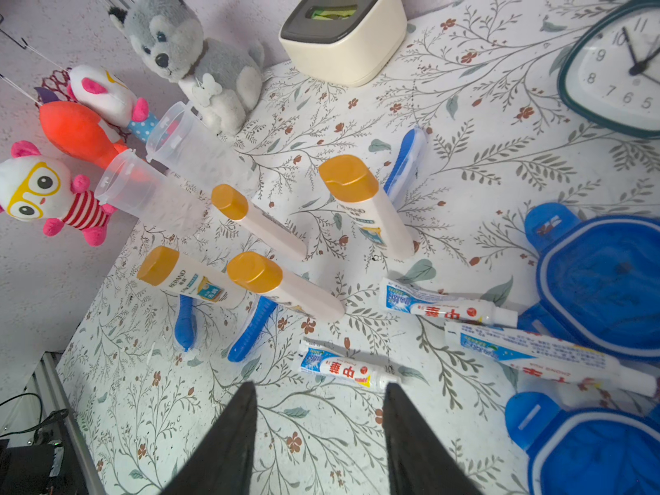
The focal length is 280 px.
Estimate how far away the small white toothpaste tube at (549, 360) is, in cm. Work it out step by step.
Real size: about 2.4 cm
Edge pixels: (545, 378), (555, 338)
Size in pixels = sqrt((555 - 545)^2 + (378 - 338)^2) = 41 px
Distance from the camera = focal length * real size / size in pixels = 280 * 2.4 / 41 = 16.4 cm
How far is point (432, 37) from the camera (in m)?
0.363
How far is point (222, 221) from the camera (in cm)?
46.1
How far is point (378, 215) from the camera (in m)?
0.200
